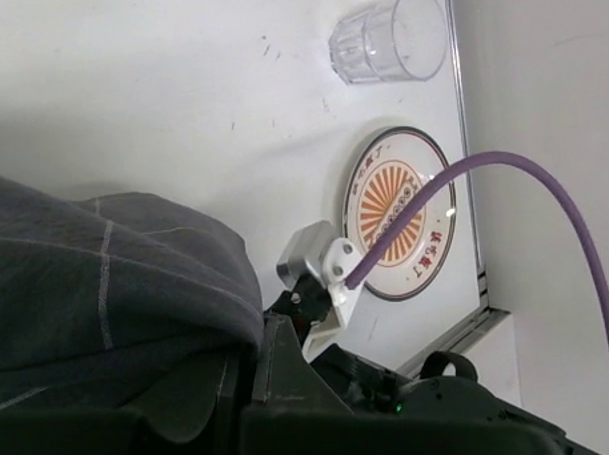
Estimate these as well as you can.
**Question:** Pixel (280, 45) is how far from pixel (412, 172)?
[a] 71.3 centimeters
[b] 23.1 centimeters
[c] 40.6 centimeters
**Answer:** b

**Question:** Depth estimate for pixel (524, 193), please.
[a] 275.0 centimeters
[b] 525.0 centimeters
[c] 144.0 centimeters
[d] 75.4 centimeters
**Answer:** d

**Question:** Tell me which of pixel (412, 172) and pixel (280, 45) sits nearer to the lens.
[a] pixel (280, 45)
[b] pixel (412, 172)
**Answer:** a

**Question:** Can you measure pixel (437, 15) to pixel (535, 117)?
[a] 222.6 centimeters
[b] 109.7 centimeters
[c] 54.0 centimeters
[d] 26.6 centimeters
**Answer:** d

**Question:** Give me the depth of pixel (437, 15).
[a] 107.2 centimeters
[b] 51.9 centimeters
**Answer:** b

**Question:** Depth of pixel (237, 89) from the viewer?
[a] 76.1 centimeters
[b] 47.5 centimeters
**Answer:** b

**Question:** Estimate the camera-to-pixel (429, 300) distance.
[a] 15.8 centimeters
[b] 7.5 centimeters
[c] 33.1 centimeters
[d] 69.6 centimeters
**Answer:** d

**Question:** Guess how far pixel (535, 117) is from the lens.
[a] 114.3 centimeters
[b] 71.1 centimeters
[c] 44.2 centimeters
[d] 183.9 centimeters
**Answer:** b

